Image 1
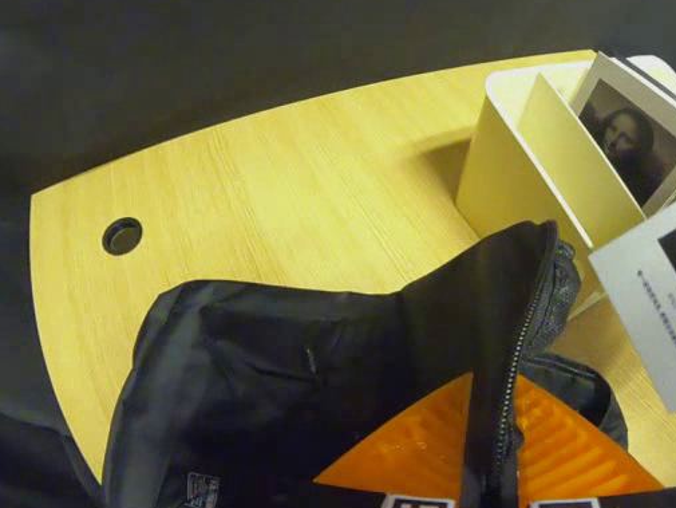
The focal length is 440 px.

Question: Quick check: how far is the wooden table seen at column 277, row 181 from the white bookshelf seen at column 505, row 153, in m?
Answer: 0.293 m

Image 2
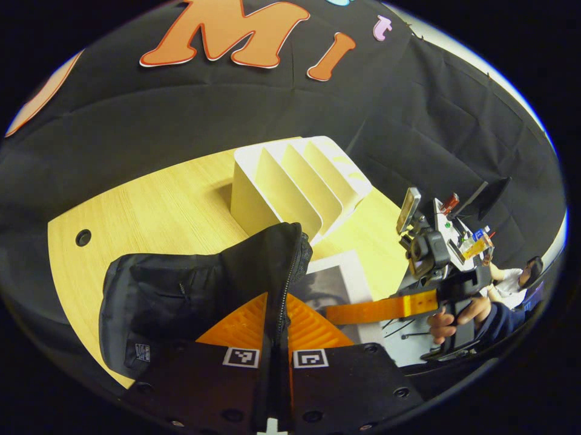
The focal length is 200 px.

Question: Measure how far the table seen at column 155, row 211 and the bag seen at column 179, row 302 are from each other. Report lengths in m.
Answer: 0.293 m

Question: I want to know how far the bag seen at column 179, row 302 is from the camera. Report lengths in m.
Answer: 0.271 m

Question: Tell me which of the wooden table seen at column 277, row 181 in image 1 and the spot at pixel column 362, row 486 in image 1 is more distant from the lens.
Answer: The wooden table seen at column 277, row 181 in image 1

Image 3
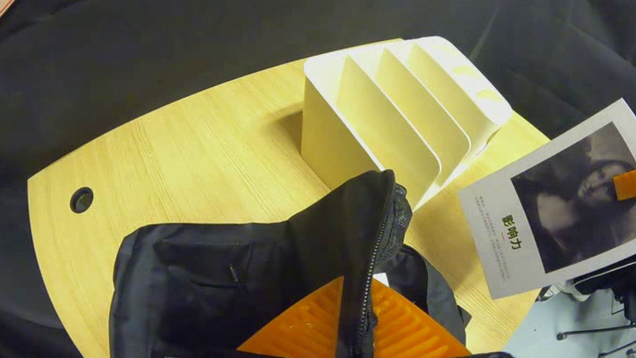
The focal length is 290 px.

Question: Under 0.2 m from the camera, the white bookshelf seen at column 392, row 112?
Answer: No

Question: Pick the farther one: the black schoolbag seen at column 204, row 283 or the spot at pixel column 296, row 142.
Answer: The spot at pixel column 296, row 142

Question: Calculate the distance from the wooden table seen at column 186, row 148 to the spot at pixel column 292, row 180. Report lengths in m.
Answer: 0.217 m

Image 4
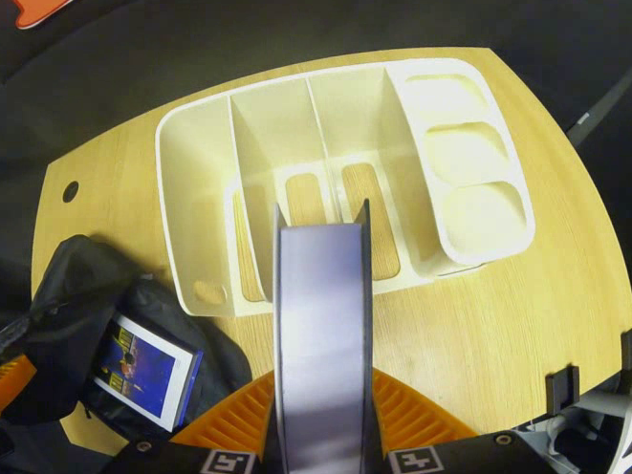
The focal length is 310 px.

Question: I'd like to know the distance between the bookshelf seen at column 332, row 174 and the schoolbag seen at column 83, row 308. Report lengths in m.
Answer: 0.382 m

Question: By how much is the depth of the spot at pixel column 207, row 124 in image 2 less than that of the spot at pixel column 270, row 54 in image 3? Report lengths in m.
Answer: 0.120 m

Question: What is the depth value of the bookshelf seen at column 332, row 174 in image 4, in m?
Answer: 0.407 m

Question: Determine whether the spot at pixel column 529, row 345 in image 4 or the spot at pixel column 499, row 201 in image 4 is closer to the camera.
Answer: The spot at pixel column 499, row 201 in image 4

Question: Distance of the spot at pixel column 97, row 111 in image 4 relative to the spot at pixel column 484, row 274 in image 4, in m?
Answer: 0.723 m

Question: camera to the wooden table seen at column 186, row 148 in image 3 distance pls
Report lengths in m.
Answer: 0.497 m

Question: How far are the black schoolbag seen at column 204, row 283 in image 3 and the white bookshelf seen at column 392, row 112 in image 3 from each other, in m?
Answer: 0.362 m

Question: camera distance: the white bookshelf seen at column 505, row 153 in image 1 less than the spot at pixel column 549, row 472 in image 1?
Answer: No

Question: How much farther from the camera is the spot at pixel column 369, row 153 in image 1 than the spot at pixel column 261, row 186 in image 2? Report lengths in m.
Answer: 0.102 m

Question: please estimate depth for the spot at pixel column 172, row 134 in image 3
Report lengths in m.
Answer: 0.512 m

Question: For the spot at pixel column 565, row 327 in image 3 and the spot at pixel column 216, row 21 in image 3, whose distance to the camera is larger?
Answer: The spot at pixel column 565, row 327 in image 3

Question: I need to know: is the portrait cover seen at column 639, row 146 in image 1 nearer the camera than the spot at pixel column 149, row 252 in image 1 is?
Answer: Yes

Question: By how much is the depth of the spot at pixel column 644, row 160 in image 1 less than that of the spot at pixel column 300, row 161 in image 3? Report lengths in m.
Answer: 0.166 m

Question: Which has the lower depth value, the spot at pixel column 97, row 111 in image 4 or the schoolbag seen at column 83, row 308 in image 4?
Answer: The schoolbag seen at column 83, row 308 in image 4

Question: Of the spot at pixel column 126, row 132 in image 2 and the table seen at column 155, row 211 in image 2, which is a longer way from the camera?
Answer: The table seen at column 155, row 211 in image 2

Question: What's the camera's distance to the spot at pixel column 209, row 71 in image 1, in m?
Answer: 0.499 m

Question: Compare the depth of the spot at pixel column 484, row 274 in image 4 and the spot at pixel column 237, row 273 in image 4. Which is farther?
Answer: The spot at pixel column 237, row 273 in image 4

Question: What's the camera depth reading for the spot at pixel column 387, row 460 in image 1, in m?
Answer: 0.094 m

